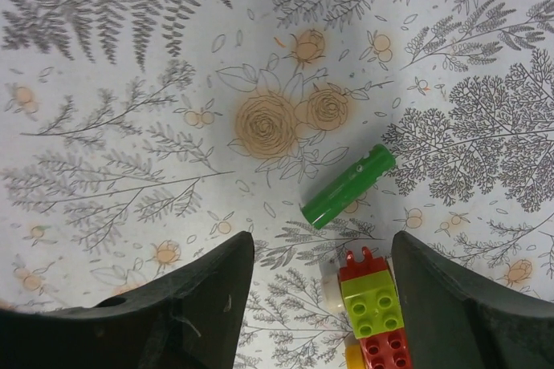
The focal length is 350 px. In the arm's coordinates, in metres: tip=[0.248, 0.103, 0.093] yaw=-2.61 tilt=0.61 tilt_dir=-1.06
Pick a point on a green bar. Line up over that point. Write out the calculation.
Green bar: pixel (355, 180)
Spot straight below the gripper: (322, 191)
Offset right in the picture ≈ 0.020 m
Offset up in the picture ≈ 0.009 m
Picture right, in the arm's axes = (cos(yaw), sin(yaw)) = (cos(-2.61), sin(-2.61)) = (-0.862, -0.507)
Picture up, in the arm's axes = (-sin(yaw), cos(yaw)) = (0.507, -0.862)
Move = offset right × picture right + offset up × picture up = 0.020 × (-0.862, -0.507) + 0.009 × (0.507, -0.862) = (-0.013, -0.018) m
Target = tip + move = (0.248, 0.103) + (-0.013, -0.018) = (0.235, 0.085) m
Length of the move = √((-0.013)² + (-0.018)²) = 0.022 m
Already lined up (within 0.02 m)? 0.022 ≥ 0.02, so no
